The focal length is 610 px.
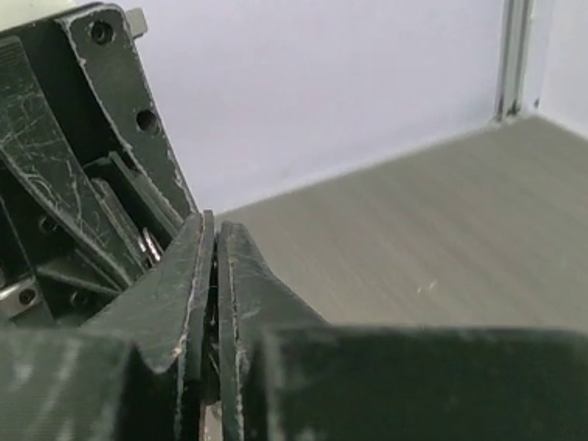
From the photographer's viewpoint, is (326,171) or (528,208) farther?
(326,171)

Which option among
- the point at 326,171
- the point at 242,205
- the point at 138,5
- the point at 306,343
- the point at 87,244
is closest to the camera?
the point at 306,343

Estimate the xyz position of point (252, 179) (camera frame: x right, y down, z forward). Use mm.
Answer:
(-62, -61, 883)

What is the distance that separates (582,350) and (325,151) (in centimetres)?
88.6

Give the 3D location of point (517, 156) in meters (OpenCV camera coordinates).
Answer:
(0.307, -0.091, 0.871)

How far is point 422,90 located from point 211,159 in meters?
0.34

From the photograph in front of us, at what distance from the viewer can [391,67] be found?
89.2cm

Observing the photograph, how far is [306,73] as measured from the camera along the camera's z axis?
2.733 ft

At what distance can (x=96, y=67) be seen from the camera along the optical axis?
0.18 meters

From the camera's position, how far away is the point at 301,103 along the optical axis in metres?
0.86

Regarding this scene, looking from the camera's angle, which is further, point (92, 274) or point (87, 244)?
point (92, 274)

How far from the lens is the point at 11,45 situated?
0.546 ft

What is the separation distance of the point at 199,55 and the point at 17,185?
604 mm

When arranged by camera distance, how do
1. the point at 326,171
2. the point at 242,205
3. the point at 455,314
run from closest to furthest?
the point at 455,314
the point at 242,205
the point at 326,171

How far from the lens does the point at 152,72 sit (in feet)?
2.41

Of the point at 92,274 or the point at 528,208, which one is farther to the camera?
the point at 528,208

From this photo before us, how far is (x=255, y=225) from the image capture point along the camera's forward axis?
78.5cm

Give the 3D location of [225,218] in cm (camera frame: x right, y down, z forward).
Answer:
(-9.2, -0.4, 81.0)

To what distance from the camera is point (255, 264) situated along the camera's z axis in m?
0.11

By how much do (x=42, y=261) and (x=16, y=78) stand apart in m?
0.06

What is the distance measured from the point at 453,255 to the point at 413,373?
69.7 centimetres

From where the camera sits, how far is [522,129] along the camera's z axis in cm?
93.2

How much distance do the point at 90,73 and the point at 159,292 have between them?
108mm
